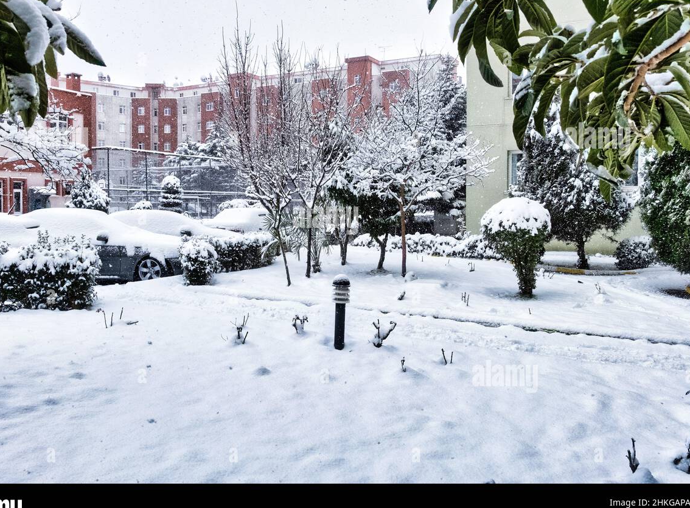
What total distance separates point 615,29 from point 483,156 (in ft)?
52.9

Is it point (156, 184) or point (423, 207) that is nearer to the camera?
point (423, 207)

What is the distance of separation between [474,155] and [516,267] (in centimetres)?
431

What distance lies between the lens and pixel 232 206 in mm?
24970

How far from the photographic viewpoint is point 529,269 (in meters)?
8.84

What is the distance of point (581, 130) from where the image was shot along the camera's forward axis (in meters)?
1.84

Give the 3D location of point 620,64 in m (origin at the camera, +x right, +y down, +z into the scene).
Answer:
(0.70, -0.48, 1.31)

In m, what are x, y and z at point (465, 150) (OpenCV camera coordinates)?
(2.72, -2.34, 11.55)

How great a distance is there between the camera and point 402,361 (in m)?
4.58

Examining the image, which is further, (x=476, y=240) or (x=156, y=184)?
(x=156, y=184)

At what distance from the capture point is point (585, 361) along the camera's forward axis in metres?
5.26

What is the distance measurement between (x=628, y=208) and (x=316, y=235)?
26.3 feet

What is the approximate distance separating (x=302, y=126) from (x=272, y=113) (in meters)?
1.47

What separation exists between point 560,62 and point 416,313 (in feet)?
19.4

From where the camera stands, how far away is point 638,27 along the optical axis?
1.33 m

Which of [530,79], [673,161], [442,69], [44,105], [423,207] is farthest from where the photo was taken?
[423,207]

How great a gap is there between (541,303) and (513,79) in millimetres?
11052

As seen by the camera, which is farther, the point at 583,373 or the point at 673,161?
the point at 673,161

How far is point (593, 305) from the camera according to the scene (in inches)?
322

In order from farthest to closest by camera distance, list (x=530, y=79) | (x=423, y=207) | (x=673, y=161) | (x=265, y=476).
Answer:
(x=423, y=207), (x=673, y=161), (x=265, y=476), (x=530, y=79)

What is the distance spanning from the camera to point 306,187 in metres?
11.5

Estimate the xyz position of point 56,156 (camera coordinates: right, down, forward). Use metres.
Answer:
(-3.92, -1.32, 6.69)

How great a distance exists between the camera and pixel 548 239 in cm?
1053
